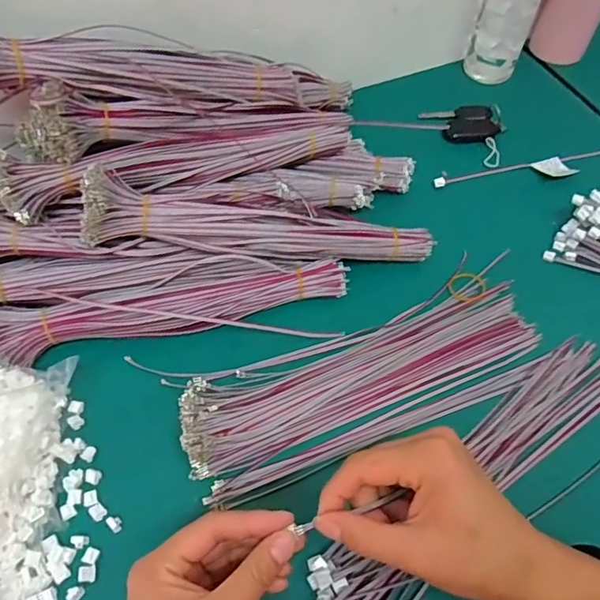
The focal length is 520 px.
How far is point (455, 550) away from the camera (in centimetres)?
25.9

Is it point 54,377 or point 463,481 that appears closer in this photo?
point 463,481

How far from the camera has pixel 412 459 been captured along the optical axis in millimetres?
275

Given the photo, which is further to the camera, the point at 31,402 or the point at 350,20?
the point at 350,20

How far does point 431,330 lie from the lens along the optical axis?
1.484 feet

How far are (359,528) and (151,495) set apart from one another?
0.173 m

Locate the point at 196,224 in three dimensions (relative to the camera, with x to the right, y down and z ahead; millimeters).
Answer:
(-82, -60, 418)

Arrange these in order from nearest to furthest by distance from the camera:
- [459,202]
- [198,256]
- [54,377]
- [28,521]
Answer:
[28,521] → [54,377] → [198,256] → [459,202]

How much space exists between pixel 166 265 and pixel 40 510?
20.0cm

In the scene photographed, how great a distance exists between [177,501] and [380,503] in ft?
0.515

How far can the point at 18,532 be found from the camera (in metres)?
0.344

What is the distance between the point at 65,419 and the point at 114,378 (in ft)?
0.151

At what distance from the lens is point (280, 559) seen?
28.8cm

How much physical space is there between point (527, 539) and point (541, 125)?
1.606ft

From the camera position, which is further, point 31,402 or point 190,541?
point 31,402

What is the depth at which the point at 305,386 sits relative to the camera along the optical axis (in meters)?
0.415

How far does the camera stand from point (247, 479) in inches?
14.91

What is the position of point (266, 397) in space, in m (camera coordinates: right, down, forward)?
(-0.026, 0.076, 0.407)

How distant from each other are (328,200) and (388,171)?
0.077 metres

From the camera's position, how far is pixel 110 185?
39.4 centimetres

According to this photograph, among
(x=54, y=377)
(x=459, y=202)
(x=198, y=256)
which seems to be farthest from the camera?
(x=459, y=202)

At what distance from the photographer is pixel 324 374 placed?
42.1 cm

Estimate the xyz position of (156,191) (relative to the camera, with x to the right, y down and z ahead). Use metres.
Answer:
(-0.122, -0.093, 0.447)
